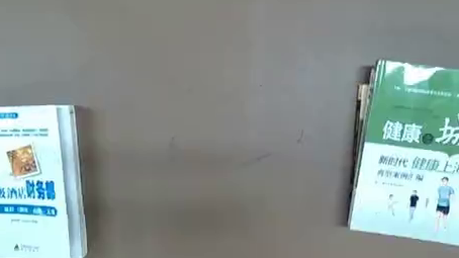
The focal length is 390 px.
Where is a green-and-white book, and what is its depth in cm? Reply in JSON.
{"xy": [427, 150], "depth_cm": 53.7}
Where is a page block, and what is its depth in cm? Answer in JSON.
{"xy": [74, 181], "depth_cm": 60.2}
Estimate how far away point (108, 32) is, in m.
0.57
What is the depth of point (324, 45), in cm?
56.1
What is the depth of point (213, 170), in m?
0.60
